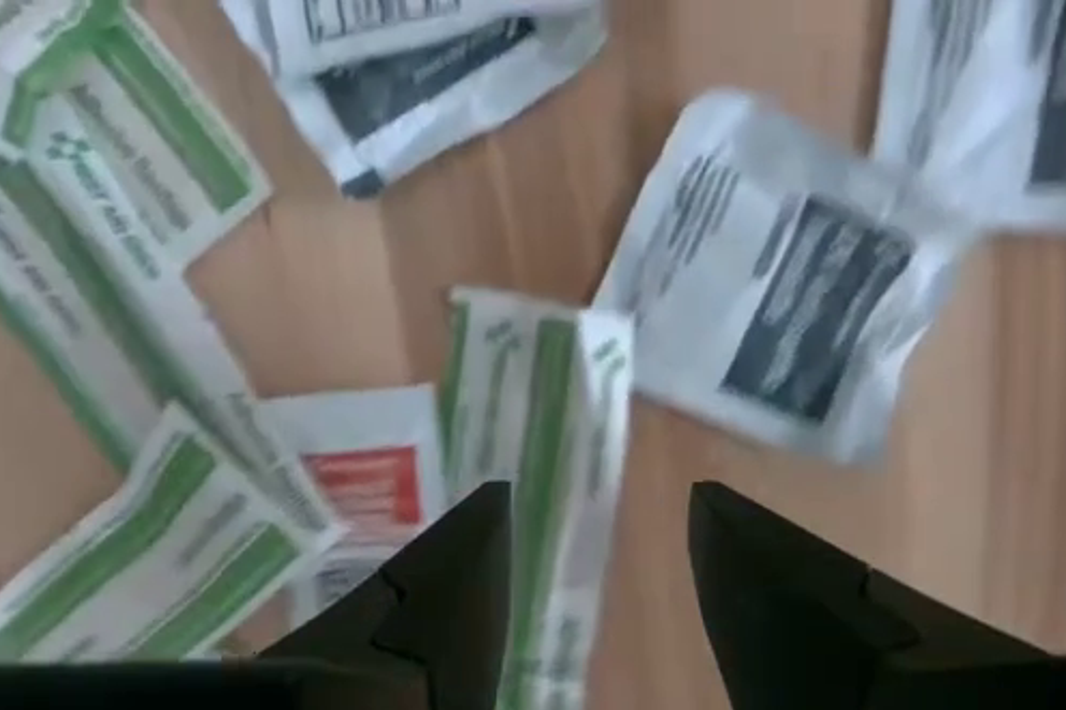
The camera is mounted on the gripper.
- depth of the squarish white packet at (x=781, y=272)
Reply in plain English.
- It's roughly 11.7 cm from the lens.
- Width of the squarish white packet at (x=781, y=272) please. Reply in plain English.
- Best guess: 5.4 cm.
- How far does the green-and-white bandage strip at (x=538, y=377) lie from the point of view of this shot? Reply in plain English.
- Estimated at 12.1 cm.
